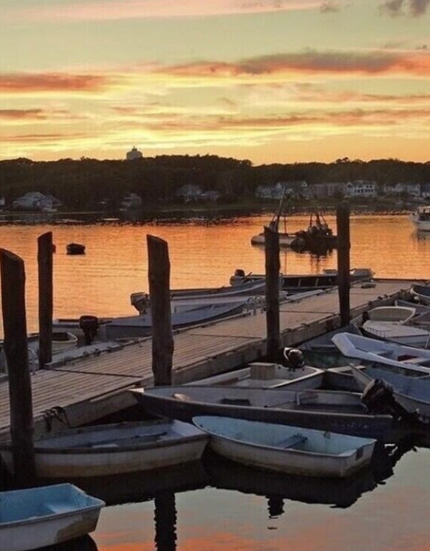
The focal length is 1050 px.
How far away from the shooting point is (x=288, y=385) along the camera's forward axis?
971 inches

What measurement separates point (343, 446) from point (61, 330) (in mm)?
18096

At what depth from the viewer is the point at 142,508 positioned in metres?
19.0

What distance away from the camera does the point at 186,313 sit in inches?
1528

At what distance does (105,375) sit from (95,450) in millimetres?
5496

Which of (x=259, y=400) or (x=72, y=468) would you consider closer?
(x=72, y=468)

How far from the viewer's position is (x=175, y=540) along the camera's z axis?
17.5 metres

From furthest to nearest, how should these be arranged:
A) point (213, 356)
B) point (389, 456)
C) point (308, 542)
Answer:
1. point (213, 356)
2. point (389, 456)
3. point (308, 542)

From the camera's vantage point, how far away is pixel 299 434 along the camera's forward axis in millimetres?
21112

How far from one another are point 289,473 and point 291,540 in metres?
3.00

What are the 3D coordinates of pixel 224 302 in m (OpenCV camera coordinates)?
(0.38, 1.06, 41.36)

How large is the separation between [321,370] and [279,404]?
3.71 metres

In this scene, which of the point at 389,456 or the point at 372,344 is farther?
the point at 372,344

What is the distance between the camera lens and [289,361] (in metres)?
28.0

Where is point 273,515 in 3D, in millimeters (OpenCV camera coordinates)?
(1007, 4158, 18762)

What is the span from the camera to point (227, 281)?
74.8 meters

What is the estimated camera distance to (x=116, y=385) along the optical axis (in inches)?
937

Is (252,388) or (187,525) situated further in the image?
(252,388)

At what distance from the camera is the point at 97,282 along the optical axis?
74.2 m

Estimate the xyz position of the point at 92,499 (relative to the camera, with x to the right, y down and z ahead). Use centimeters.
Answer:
(-190, 345, 1644)

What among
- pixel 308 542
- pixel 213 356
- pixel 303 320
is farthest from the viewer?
pixel 303 320

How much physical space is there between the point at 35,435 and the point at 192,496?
3190 mm

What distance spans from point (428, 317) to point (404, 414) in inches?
572
